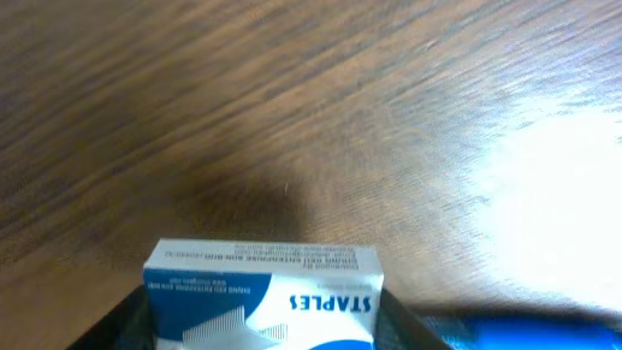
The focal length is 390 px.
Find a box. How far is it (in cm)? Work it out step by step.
Position in the image: (265, 306)
Edge pixels: (152, 308), (377, 308)
Span in pixels = 377 − 152 = 225 px
Physical span ≈ 4.8 cm
Distance = focal length × physical span ÷ span in pixels = 390 × 4.8 ÷ 225 = 8.3 cm
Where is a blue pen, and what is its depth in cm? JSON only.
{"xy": [501, 337], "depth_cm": 11.3}
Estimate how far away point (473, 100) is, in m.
0.10
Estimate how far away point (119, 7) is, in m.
0.09
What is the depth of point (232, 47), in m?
0.09
